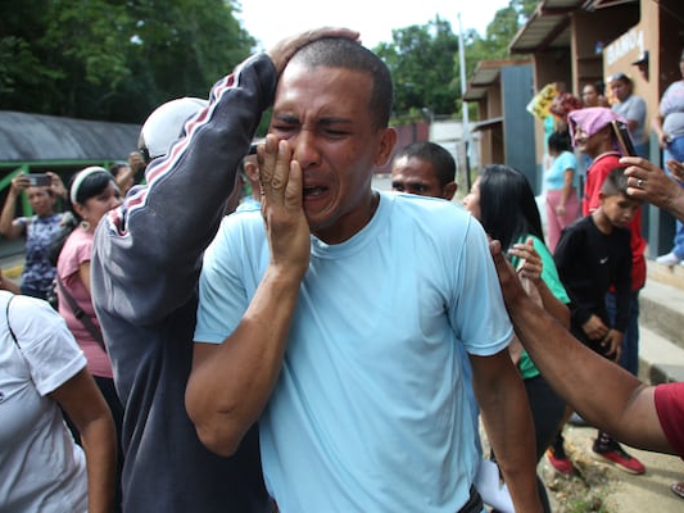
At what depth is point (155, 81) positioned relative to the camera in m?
27.0

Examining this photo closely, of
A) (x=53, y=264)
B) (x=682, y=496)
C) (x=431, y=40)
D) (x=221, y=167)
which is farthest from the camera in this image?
(x=431, y=40)

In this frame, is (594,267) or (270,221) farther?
(594,267)

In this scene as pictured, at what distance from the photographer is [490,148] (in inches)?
924

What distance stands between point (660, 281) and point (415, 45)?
69519 millimetres

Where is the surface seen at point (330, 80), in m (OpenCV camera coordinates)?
(-0.03, -0.41, 1.33)

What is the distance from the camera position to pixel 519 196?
2.67 m

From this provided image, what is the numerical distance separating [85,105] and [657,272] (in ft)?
78.5

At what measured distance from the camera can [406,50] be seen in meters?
71.2

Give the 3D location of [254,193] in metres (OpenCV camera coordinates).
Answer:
(-0.51, -0.37, 3.34)

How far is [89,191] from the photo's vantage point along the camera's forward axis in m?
3.44

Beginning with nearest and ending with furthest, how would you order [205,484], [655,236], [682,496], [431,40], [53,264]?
[205,484]
[682,496]
[53,264]
[655,236]
[431,40]

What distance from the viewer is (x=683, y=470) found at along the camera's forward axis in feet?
11.1

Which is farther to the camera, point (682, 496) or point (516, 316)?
point (682, 496)

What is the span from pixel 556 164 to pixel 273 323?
575 centimetres

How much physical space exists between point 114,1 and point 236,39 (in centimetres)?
633

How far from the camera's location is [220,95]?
1.24 meters

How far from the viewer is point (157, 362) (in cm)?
138

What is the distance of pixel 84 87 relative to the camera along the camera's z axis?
23.6m

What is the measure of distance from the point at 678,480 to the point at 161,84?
27.9 meters

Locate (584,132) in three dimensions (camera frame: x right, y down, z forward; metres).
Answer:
(1.88, -0.96, 4.34)

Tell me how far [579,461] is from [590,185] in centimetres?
195

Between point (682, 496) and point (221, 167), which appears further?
point (682, 496)
